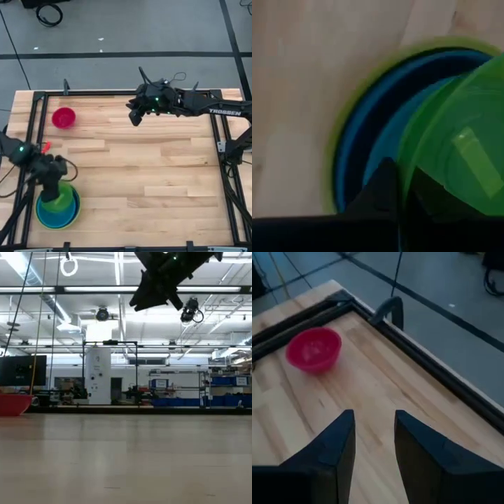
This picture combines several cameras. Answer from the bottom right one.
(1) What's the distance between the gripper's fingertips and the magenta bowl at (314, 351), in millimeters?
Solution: Looks like 409 millimeters.
